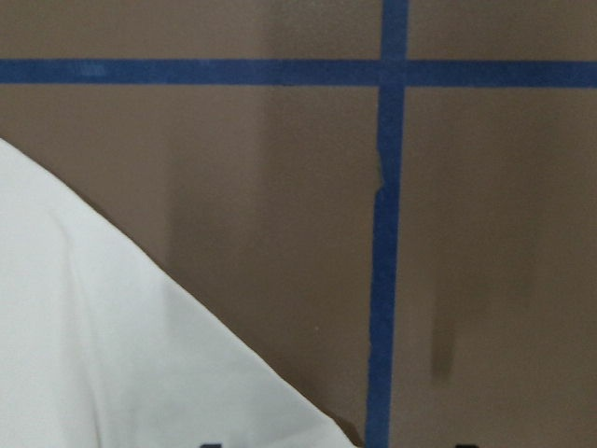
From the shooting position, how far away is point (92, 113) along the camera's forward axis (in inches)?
7.01

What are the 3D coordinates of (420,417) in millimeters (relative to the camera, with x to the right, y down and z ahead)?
(50, 81, 180)

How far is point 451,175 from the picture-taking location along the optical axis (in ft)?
0.558

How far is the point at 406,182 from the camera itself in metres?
0.172

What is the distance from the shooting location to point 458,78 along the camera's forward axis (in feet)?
0.546

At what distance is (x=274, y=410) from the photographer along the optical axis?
0.181 m

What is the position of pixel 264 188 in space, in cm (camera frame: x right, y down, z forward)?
(-1.4, -1.4, 17.6)

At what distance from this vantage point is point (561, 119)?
6.51 inches

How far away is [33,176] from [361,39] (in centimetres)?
14.5

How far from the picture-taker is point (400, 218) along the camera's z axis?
17.3 centimetres

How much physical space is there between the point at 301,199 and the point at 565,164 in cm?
10.3

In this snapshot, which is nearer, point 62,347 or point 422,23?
point 422,23

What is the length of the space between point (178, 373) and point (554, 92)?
18.8 cm

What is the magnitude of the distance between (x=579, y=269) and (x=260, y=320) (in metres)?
0.130

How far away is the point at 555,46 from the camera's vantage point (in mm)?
163

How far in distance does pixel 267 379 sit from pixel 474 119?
0.134m

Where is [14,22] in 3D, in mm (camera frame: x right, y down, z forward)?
(-118, -82, 177)

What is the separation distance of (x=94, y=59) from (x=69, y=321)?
11.0cm

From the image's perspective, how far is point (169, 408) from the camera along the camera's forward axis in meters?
0.185
